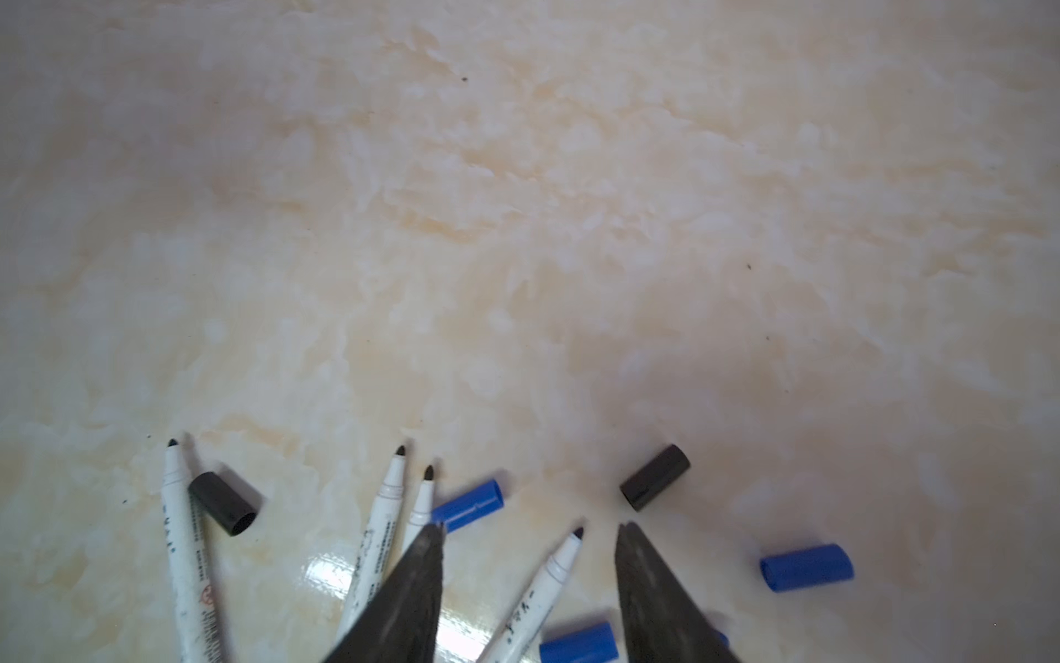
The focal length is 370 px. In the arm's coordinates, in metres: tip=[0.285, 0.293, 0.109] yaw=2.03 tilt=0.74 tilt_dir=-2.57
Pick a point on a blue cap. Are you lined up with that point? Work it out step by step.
Blue cap: at (819, 564)
Spot straight below the gripper: (541, 493)
Error right in the image ≈ 0.124 m
Error up in the image ≈ -0.026 m
Image right, in the arm's axes = (cos(yaw), sin(yaw)) = (cos(2.03), sin(2.03)) = (-0.443, 0.896)
Image up, in the arm's axes = (-sin(yaw), cos(yaw)) = (-0.896, -0.443)
Move = error right × image right + error up × image up = 0.124 × (-0.443, 0.896) + (-0.026) × (-0.896, -0.443) = (-0.032, 0.123) m
New position = tip + move = (0.285, 0.293) + (-0.032, 0.123) = (0.253, 0.416) m
Distance to move = √((-0.032)² + 0.123²) = 0.127 m
Lined up (within 0.02 m)? 0.127 ≥ 0.02, so no
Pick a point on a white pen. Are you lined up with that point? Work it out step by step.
White pen: at (520, 636)
Spot straight below the gripper: (541, 493)
Error right in the image ≈ -0.010 m
Error up in the image ≈ -0.056 m
Image right, in the arm's axes = (cos(yaw), sin(yaw)) = (cos(2.03), sin(2.03)) = (-0.443, 0.896)
Image up, in the arm's axes = (-sin(yaw), cos(yaw)) = (-0.896, -0.443)
Move = error right × image right + error up × image up = -0.010 × (-0.443, 0.896) + (-0.056) × (-0.896, -0.443) = (0.055, 0.016) m
New position = tip + move = (0.285, 0.293) + (0.055, 0.016) = (0.340, 0.309) m
Distance to move = √(0.055² + 0.016²) = 0.057 m
Lined up (within 0.02 m)? 0.057 ≥ 0.02, so no
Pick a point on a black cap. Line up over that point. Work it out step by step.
Black cap: at (668, 466)
Spot straight below the gripper: (541, 493)
Error right in the image ≈ 0.062 m
Error up in the image ≈ 0.014 m
Image right, in the arm's axes = (cos(yaw), sin(yaw)) = (cos(2.03), sin(2.03)) = (-0.443, 0.896)
Image up, in the arm's axes = (-sin(yaw), cos(yaw)) = (-0.896, -0.443)
Move = error right × image right + error up × image up = 0.062 × (-0.443, 0.896) + 0.014 × (-0.896, -0.443) = (-0.040, 0.049) m
New position = tip + move = (0.285, 0.293) + (-0.040, 0.049) = (0.245, 0.342) m
Distance to move = √((-0.040)² + 0.049²) = 0.063 m
Lined up to begin with (within 0.02 m)? 0.063 ≥ 0.02, so no
